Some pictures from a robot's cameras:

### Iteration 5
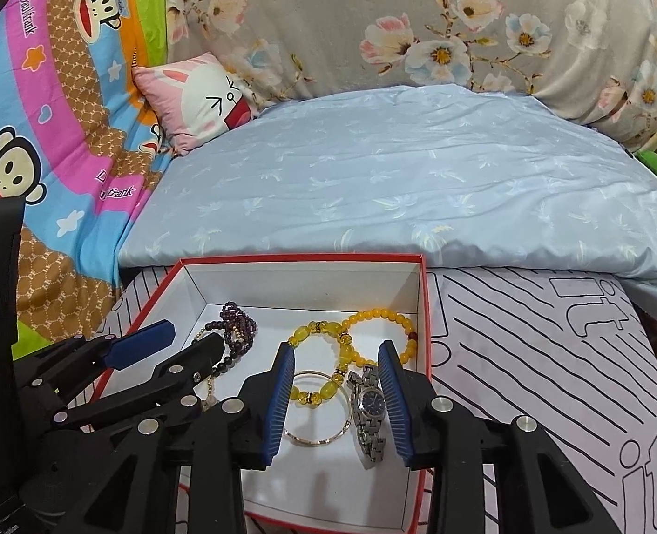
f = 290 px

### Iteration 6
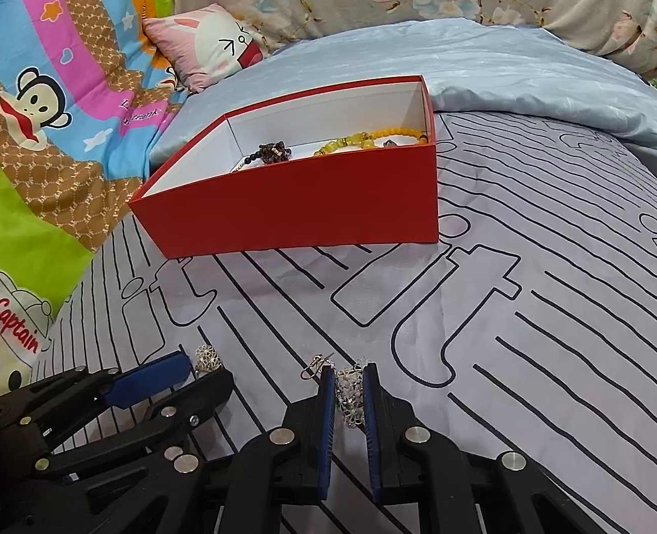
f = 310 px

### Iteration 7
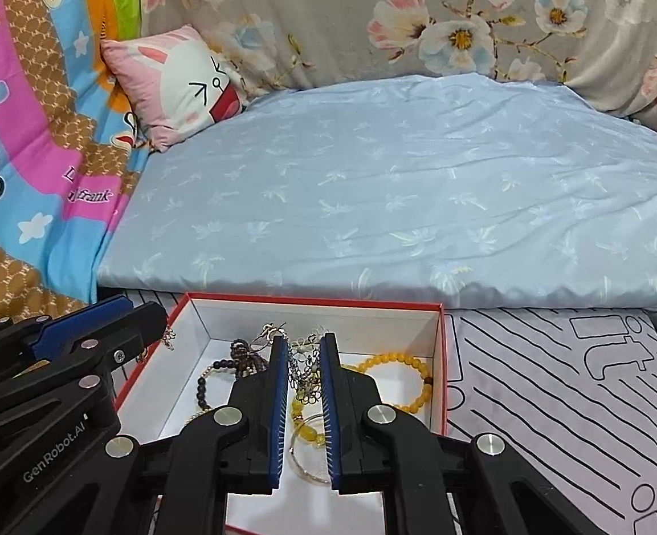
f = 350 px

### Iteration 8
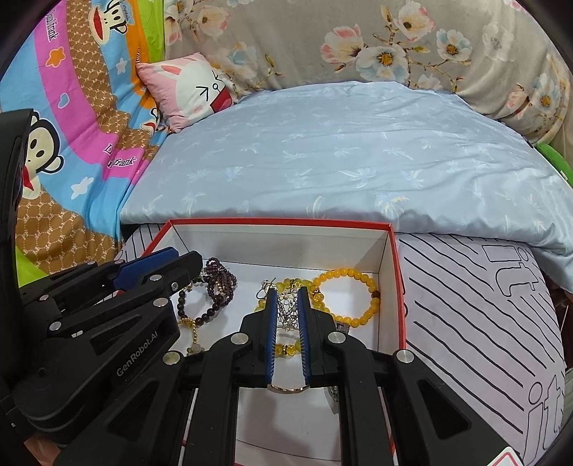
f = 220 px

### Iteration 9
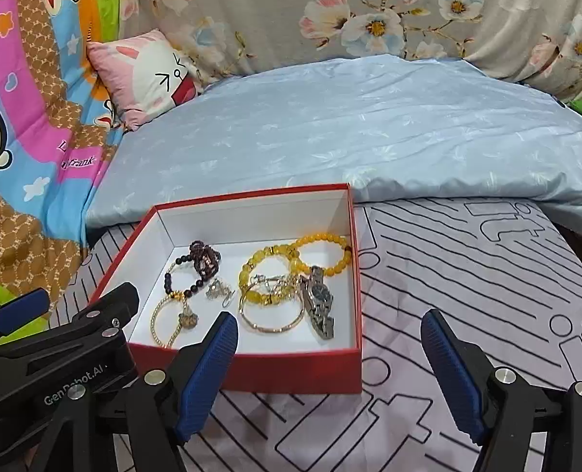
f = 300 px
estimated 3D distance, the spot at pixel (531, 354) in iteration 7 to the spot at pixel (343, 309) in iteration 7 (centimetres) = 18
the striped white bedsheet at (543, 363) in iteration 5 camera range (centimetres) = 17
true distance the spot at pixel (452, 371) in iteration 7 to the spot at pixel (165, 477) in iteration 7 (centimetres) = 27
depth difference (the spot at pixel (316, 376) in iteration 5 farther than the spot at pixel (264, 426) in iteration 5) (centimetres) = 14
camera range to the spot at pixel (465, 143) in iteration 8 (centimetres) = 34
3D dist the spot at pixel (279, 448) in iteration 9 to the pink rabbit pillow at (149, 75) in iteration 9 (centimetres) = 100
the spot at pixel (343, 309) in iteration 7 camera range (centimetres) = 28
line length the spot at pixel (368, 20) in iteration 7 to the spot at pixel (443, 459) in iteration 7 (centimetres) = 103
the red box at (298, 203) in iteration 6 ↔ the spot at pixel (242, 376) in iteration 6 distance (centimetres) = 10
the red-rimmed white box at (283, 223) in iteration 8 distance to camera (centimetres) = 19
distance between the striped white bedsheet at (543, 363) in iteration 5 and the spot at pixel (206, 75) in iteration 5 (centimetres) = 106
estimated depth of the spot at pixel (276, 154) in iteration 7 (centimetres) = 62
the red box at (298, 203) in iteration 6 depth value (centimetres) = 18
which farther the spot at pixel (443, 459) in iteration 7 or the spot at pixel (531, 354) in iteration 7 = spot at pixel (531, 354) in iteration 7
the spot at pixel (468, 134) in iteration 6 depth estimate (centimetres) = 28
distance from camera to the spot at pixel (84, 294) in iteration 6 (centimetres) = 27
